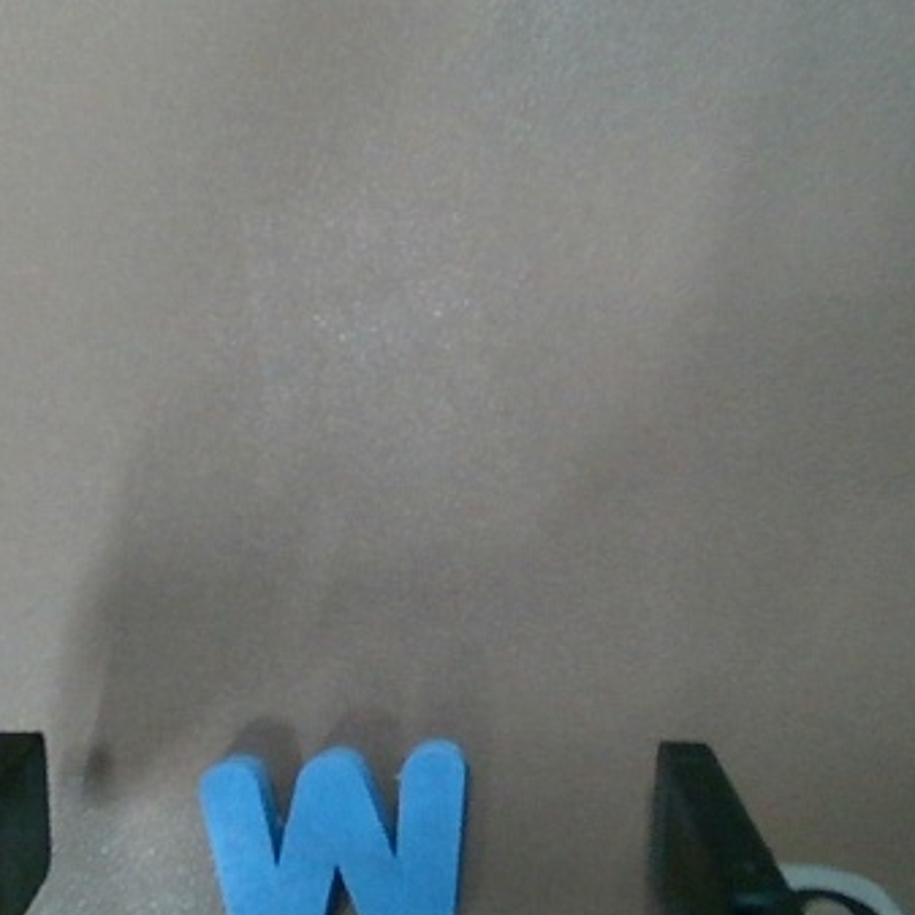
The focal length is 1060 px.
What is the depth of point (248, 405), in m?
0.16
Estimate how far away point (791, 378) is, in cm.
15.7
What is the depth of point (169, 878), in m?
0.15
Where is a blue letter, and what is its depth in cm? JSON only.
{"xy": [281, 872], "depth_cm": 14.6}
